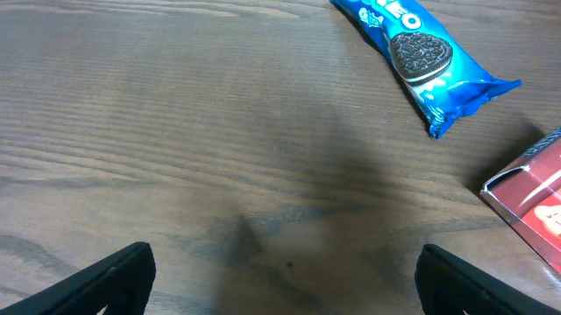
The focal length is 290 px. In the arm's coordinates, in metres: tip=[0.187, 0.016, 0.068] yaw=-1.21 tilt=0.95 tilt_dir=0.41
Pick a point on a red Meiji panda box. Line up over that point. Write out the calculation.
Red Meiji panda box: pixel (521, 192)
Spot straight below the gripper: (288, 280)
Error right in the image ≈ 0.122 m
Error up in the image ≈ 0.040 m
Image right, in the arm's axes = (cos(yaw), sin(yaw)) = (cos(-1.21), sin(-1.21)) = (0.353, -0.936)
Image up, in the arm's axes = (-sin(yaw), cos(yaw)) = (0.936, 0.353)
Move = error right × image right + error up × image up = 0.122 × (0.353, -0.936) + 0.040 × (0.936, 0.353) = (0.081, -0.100) m
Goal = tip + move = (0.187, 0.016) + (0.081, -0.100) = (0.268, -0.084) m
Distance to move = √(0.081² + (-0.100)²) = 0.129 m
Already lined up (within 0.02 m)? 0.129 ≥ 0.02, so no
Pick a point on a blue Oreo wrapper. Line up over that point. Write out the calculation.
Blue Oreo wrapper: pixel (450, 86)
Spot straight below the gripper: (288, 280)
Error right in the image ≈ 0.105 m
Error up in the image ≈ 0.112 m
Image right, in the arm's axes = (cos(yaw), sin(yaw)) = (cos(-1.21), sin(-1.21)) = (0.353, -0.936)
Image up, in the arm's axes = (-sin(yaw), cos(yaw)) = (0.936, 0.353)
Move = error right × image right + error up × image up = 0.105 × (0.353, -0.936) + 0.112 × (0.936, 0.353) = (0.142, -0.059) m
Goal = tip + move = (0.187, 0.016) + (0.142, -0.059) = (0.329, -0.043) m
Distance to move = √(0.142² + (-0.059)²) = 0.154 m
Already lined up (within 0.02 m)? 0.154 ≥ 0.02, so no
